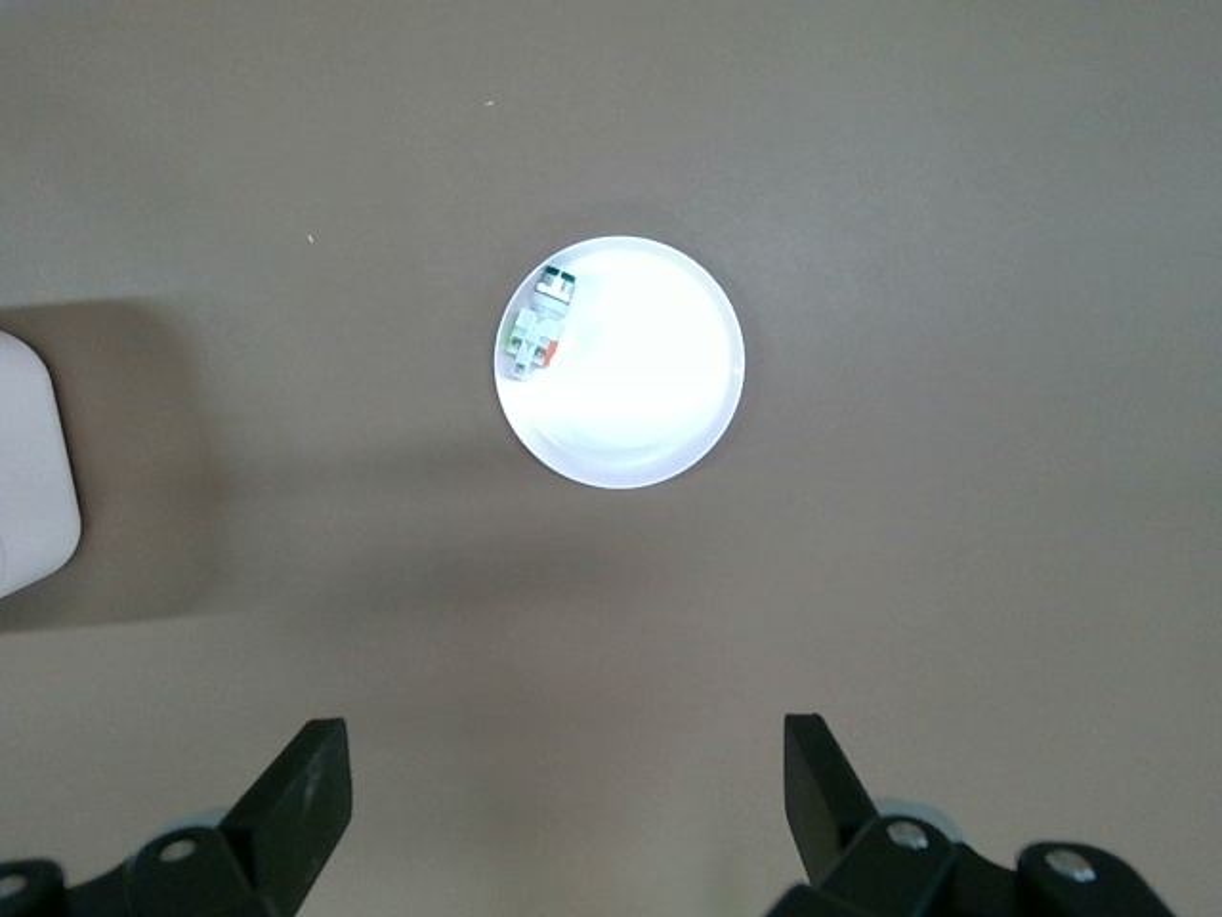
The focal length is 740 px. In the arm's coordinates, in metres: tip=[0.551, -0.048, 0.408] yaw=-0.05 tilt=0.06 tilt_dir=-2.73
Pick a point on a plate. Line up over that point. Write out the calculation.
Plate: at (634, 400)
Where the gripper would land: (624, 463)
Offset right in the image ~ 0.009 m
Offset up in the image ~ 0.048 m
Image right, in the arm's axes = (cos(yaw), sin(yaw)) = (cos(-0.05), sin(-0.05)) = (0.999, -0.050)
Image up, in the arm's axes = (-sin(yaw), cos(yaw)) = (0.050, 0.999)
Move = offset right * image right + offset up * image up = 0.009 * (0.999, -0.050) + 0.048 * (0.050, 0.999) = (0.011, 0.048) m
New position = tip + move = (0.551, -0.048) + (0.011, 0.048) = (0.562, 0.000) m
Length of the move = sqrt(0.011**2 + 0.048**2) = 0.049 m
Already lined up (within 0.02 m)? 0.049 >= 0.02, so no
